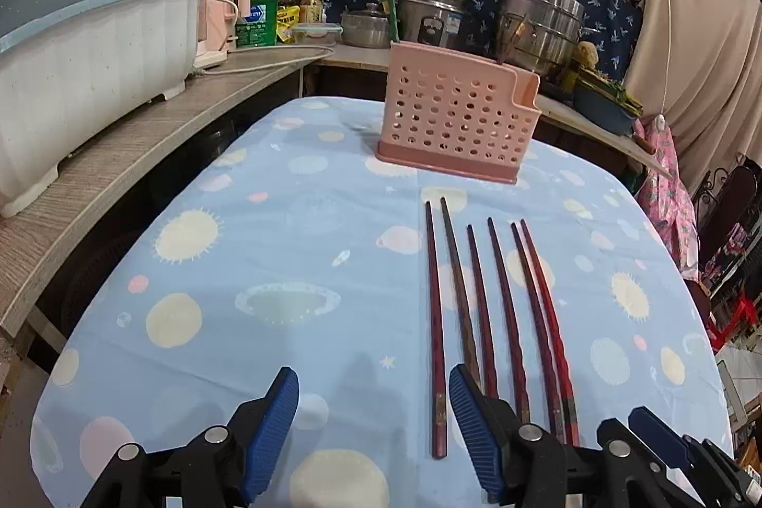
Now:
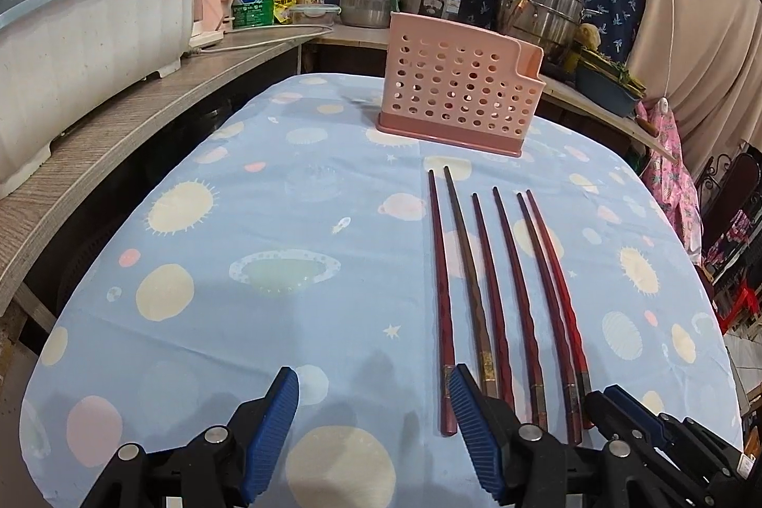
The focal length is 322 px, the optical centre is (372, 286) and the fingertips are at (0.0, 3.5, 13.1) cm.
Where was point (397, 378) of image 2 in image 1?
[392, 405]
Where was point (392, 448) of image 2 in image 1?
[387, 469]
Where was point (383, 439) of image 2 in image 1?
[378, 461]
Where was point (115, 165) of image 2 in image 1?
[123, 192]
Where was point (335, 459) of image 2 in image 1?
[332, 479]
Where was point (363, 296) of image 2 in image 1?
[361, 328]
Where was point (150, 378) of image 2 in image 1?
[161, 402]
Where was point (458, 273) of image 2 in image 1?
[451, 306]
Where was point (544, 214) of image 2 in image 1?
[537, 243]
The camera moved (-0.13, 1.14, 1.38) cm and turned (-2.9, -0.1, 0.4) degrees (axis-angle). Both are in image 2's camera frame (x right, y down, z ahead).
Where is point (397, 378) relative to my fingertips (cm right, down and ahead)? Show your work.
Match in image 1: (392, 405)
Lens distortion: small
Corrected for the turn = (392, 405) rotated by (2.9, 0.1, -0.4) degrees = (393, 387)
Parallax in y = 387 - 378 = 9 px, too small to triangulate
Depth ≈ 17.3 cm
Right of the camera ≈ 1.4 cm
Down from the camera ≈ 5.1 cm
From the fingertips = (right, down, depth) - fingertips = (1.4, 5.1, 17.3) - (0.0, 3.5, 13.1) = (1.4, 1.6, 4.2) cm
If I closed now, would that point be between the fingertips? no
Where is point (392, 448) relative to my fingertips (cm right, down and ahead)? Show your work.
Match in image 1: (387, 469)
Lens distortion: too large to triangulate
Depth ≈ 14.9 cm
Right of the camera ≈ 1.1 cm
Down from the camera ≈ 8.3 cm
From the fingertips = (right, down, depth) - fingertips = (1.1, 8.3, 14.9) - (0.0, 3.5, 13.1) = (1.1, 4.8, 1.8) cm
If I closed now, would that point be between the fingertips? no
